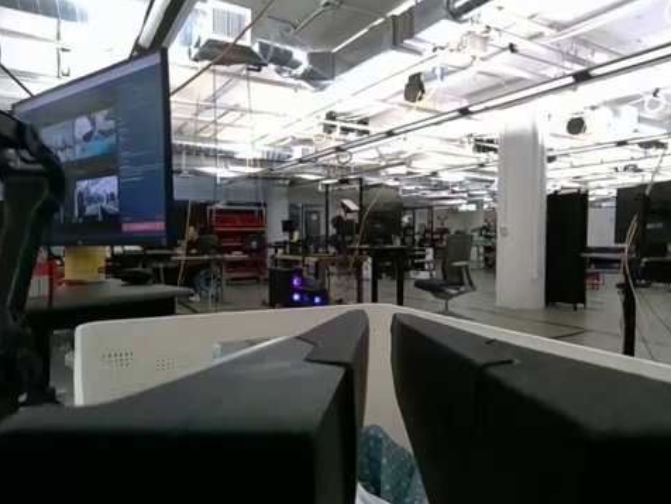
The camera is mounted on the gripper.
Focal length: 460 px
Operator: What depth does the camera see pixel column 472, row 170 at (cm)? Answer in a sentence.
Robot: The depth of pixel column 472, row 170 is 608 centimeters.
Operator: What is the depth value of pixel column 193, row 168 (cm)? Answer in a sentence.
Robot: From the lens, pixel column 193, row 168 is about 549 centimeters away.
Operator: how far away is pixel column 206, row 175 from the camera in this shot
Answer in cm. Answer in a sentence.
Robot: The distance from the camera to pixel column 206, row 175 is 553 centimeters.
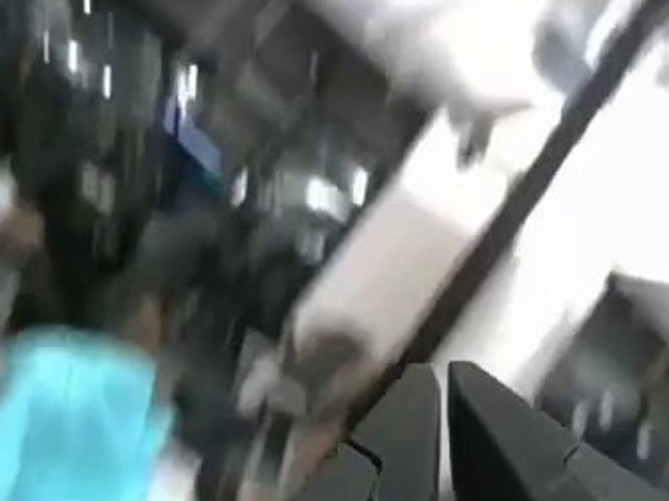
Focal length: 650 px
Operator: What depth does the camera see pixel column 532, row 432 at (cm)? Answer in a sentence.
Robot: The depth of pixel column 532, row 432 is 8 centimeters.
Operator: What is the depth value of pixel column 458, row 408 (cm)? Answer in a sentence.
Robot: From the lens, pixel column 458, row 408 is about 9 centimeters away.
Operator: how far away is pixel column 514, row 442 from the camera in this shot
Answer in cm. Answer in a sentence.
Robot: The distance from the camera to pixel column 514, row 442 is 7 centimeters.
